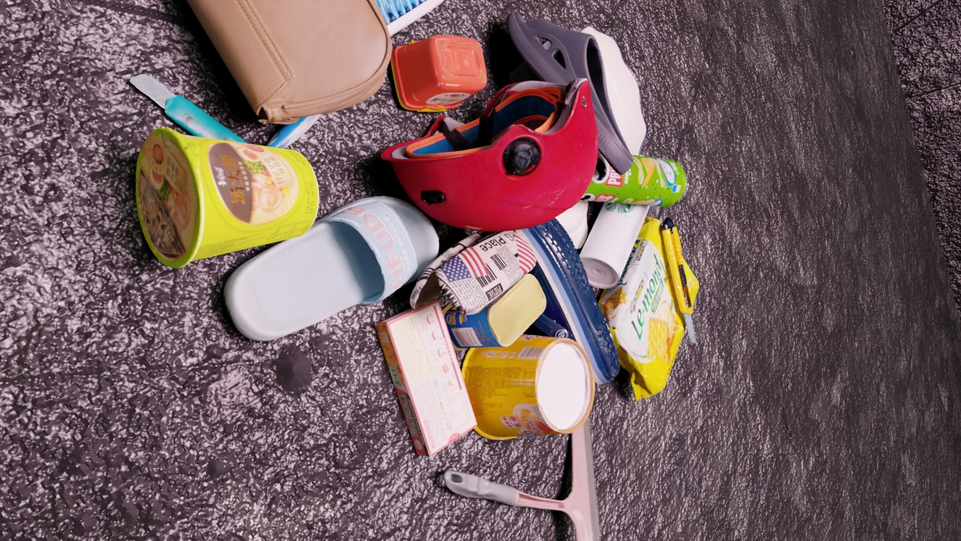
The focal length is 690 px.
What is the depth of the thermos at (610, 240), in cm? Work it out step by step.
Edge pixels: (627, 204), (592, 286)
Actual size across the line of sight ≈ 13.2 cm
Size in the image = √((627 - 592)² + (286 - 204)²) = 89 px
Distance from the camera = focal length × actual size / size in the image = 690 × 13.2 / 89 = 102.3 cm
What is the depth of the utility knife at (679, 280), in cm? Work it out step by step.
Edge pixels: (667, 217), (696, 341)
Actual size across the line of sight ≈ 19.2 cm
Size in the image = √((696 - 667)² + (341 - 217)²) = 127 px
Distance from the camera = focal length × actual size / size in the image = 690 × 19.2 / 127 = 104.3 cm
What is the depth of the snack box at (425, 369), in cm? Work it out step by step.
Edge pixels: (404, 311), (446, 447)
Actual size across the line of sight ≈ 15.8 cm
Size in the image = √((446 - 404)² + (447 - 311)²) = 142 px
Distance from the camera = focal length × actual size / size in the image = 690 × 15.8 / 142 = 76.8 cm
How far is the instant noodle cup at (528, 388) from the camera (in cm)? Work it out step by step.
Edge pixels: (465, 387), (595, 387)
Actual size across the line of sight ≈ 15.4 cm
Size in the image = 595 - 465 = 130 px
Distance from the camera = focal length × actual size / size in the image = 690 × 15.4 / 130 = 81.7 cm
